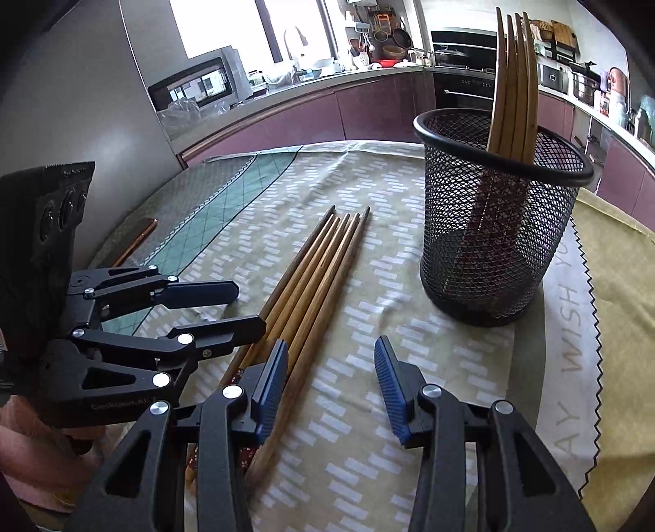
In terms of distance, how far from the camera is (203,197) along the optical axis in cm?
33.0

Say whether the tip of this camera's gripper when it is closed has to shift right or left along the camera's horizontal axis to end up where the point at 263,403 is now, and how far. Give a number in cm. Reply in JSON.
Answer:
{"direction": "left", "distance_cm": 2.4}

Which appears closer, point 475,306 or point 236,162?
point 475,306

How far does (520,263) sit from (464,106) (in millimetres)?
2334

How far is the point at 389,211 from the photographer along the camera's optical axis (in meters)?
0.21

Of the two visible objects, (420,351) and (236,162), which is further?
(236,162)

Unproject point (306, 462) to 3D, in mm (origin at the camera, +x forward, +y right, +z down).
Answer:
(99, -11, 87)

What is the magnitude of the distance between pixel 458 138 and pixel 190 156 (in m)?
0.66

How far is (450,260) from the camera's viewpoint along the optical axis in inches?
4.53

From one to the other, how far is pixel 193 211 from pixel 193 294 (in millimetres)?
212

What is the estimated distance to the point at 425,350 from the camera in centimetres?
12.5

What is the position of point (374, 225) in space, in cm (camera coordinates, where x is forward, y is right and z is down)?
(20.0, 3.7, -4.8)

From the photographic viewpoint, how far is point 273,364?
101mm

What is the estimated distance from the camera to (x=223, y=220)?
262 mm

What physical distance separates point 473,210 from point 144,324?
0.843ft

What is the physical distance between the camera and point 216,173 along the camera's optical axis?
1.248ft

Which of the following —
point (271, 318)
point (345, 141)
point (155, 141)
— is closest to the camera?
point (271, 318)

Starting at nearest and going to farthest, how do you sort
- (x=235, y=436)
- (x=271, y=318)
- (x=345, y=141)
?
(x=235, y=436) < (x=271, y=318) < (x=345, y=141)

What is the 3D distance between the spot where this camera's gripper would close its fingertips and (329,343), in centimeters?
1.2

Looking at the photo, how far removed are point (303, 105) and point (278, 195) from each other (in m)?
0.75

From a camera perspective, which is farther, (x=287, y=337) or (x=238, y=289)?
(x=238, y=289)

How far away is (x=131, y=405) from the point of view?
65 mm

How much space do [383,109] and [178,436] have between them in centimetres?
164.7

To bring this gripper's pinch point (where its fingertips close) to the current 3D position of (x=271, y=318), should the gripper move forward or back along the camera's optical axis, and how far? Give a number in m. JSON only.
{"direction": "forward", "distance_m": 0.025}

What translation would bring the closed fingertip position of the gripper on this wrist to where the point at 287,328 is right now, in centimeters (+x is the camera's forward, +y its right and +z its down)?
(1.8, -2.6, -0.9)

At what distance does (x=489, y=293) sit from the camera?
0.11 metres

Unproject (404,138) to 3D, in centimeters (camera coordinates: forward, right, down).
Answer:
(159.0, 55.8, -108.0)
